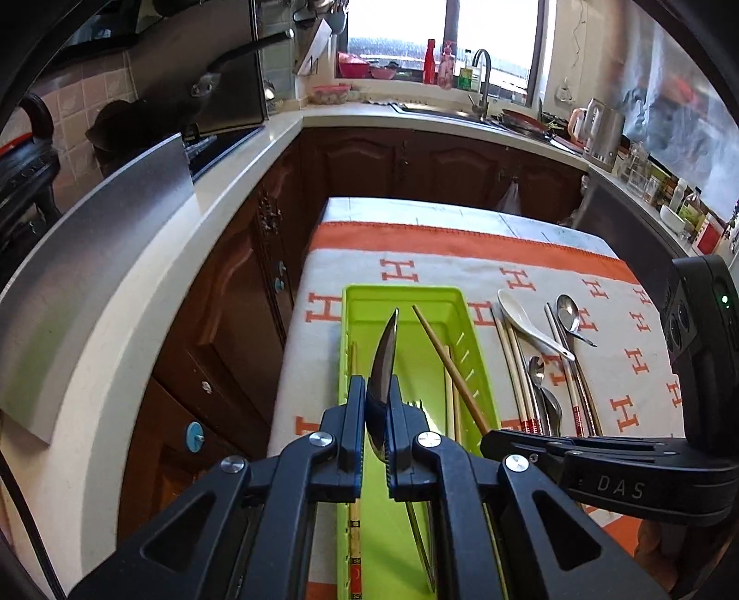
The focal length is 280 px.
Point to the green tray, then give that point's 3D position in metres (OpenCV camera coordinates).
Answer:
[476,365], at (0.093, 0.045, 0.227)

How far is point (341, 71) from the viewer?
3.217ft

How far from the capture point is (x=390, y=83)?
3.345 ft

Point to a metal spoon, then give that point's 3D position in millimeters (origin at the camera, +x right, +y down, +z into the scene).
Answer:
(386, 365), at (8, 22, 118)

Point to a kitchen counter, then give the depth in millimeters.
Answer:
(139,286), 189 millimeters

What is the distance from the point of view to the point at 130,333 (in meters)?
0.156

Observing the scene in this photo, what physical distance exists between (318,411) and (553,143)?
132.2cm

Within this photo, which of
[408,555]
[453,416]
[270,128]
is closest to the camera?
[408,555]

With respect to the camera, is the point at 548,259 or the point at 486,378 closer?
the point at 486,378

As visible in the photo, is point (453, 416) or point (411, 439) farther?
point (453, 416)

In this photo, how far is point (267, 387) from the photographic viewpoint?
56.9 centimetres

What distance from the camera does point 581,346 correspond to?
0.290 meters

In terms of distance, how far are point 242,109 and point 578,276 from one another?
90.5cm

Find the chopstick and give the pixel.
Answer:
(444,356)

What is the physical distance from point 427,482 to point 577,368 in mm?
306

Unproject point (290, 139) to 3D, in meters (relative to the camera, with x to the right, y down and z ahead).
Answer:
(-0.190, -0.427, 0.585)

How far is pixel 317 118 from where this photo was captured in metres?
0.710

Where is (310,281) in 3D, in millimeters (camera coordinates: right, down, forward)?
(-70, -38, 341)

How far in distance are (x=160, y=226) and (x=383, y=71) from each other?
1.326 metres

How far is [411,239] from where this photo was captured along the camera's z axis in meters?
0.412

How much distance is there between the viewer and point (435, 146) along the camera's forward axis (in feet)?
2.597
